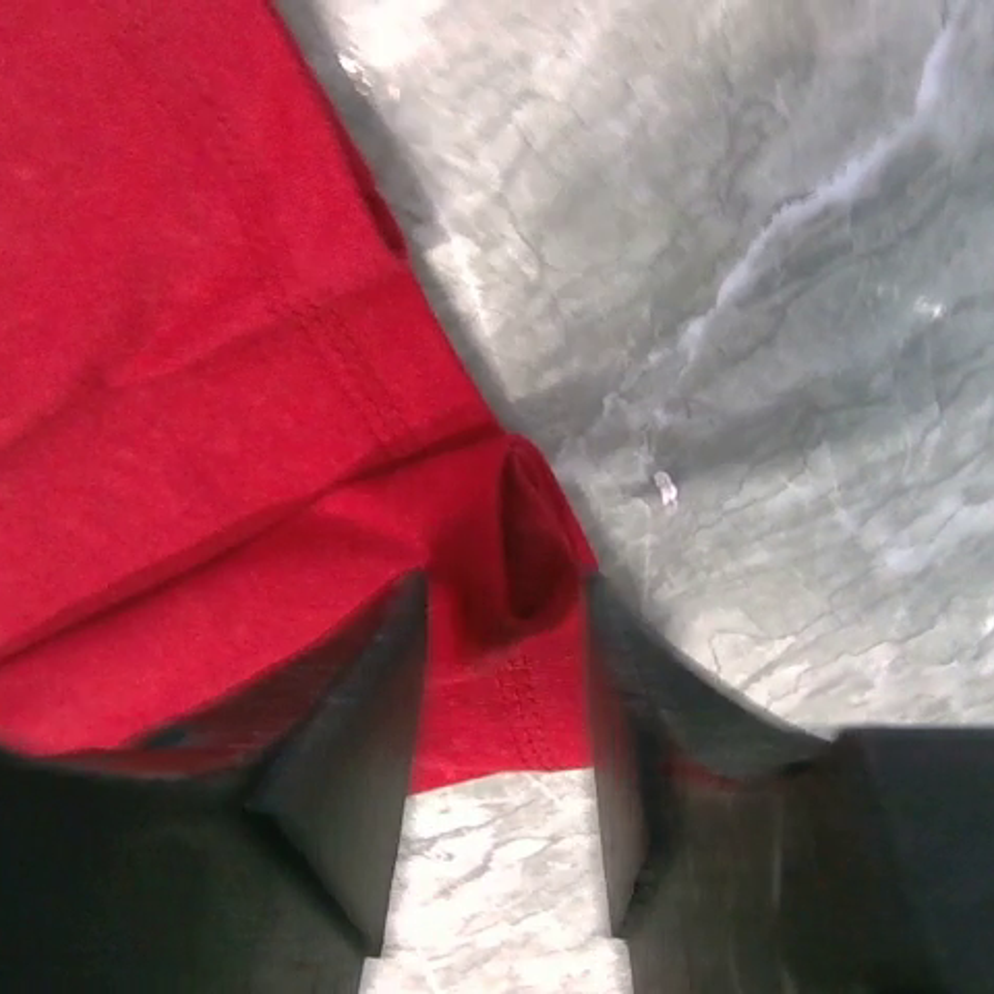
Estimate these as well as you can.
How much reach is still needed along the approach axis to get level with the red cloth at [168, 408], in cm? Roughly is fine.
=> 3
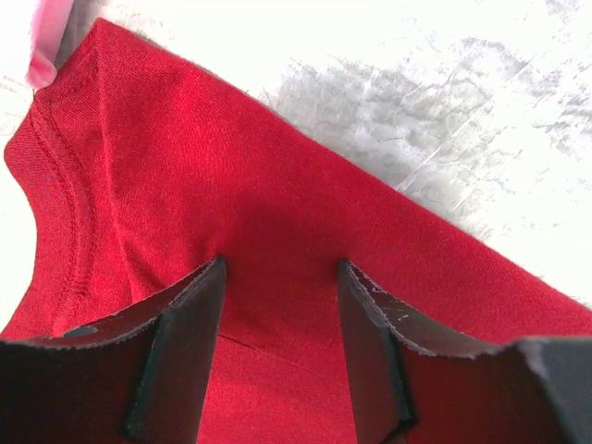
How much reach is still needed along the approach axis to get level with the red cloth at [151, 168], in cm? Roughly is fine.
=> 2
